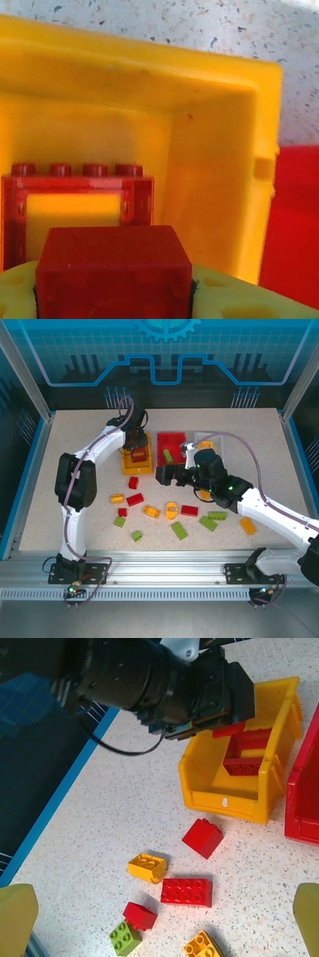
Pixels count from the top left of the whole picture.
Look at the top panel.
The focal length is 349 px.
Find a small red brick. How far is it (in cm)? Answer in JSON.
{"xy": [112, 294], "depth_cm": 7.1}
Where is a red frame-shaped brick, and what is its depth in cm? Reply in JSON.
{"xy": [76, 185], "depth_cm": 15.0}
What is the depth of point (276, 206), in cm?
15.8
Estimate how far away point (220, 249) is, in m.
0.120
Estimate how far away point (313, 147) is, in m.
0.148
